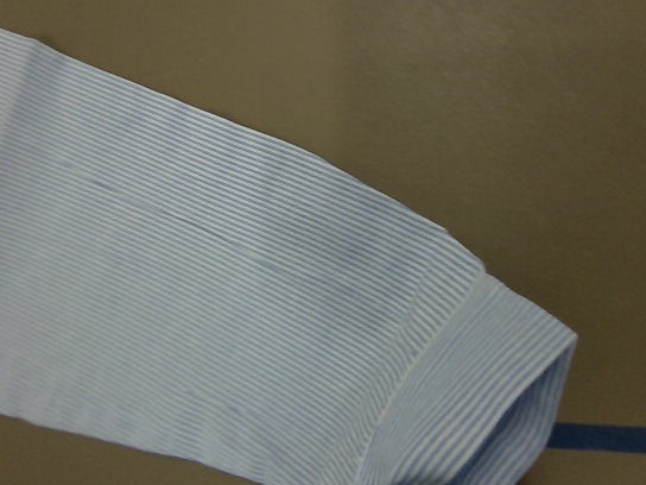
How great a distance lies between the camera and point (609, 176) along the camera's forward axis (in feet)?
0.695

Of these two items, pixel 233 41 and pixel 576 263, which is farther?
pixel 233 41

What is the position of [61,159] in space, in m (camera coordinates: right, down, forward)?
(-0.117, -0.037, 0.249)

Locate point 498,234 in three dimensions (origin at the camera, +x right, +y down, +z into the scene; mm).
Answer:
(70, -3, 217)

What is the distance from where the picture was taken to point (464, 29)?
21.9cm

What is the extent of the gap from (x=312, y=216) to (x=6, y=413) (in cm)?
16.4

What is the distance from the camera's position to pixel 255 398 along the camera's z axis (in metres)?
0.224

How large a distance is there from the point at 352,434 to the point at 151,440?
8.9cm

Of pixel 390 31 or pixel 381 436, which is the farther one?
pixel 390 31

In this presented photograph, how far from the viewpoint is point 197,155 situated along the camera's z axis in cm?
23.7

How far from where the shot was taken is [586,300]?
8.28 inches

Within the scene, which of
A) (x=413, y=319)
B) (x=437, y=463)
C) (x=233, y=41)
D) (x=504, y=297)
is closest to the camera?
(x=437, y=463)

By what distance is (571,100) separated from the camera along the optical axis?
21.3 cm

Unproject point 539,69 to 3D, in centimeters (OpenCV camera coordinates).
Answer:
(8.6, -6.9, 21.3)

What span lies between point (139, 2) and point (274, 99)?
79 mm

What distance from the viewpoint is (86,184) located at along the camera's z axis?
245 millimetres

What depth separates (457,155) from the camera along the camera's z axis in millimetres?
218

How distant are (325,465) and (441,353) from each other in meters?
0.065

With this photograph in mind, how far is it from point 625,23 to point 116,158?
217mm

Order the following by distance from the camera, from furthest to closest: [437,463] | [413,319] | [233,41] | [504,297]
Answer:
[233,41], [413,319], [504,297], [437,463]

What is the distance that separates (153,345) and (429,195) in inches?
5.15

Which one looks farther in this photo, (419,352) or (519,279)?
(519,279)

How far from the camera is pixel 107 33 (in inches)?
9.76
